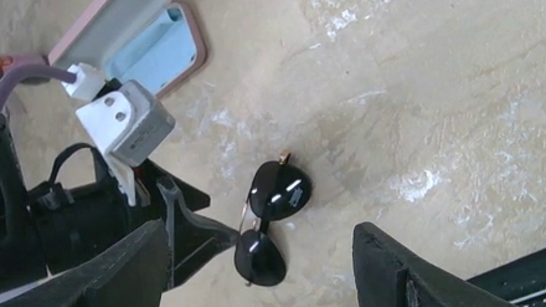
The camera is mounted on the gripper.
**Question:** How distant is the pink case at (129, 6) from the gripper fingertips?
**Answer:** 40.8 cm

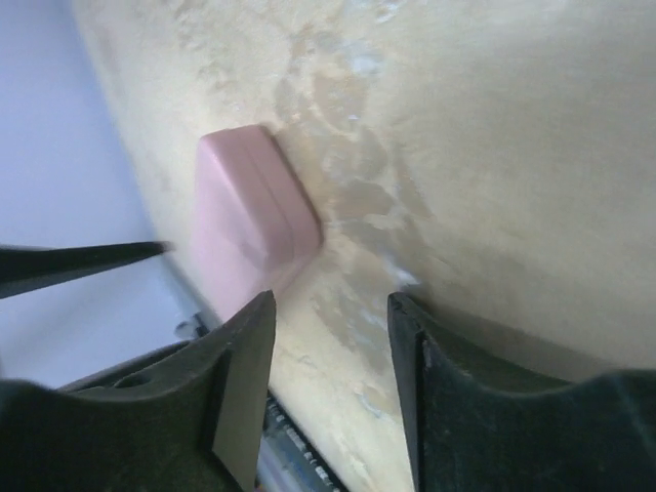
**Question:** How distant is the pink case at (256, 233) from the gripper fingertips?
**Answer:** 4.0 cm

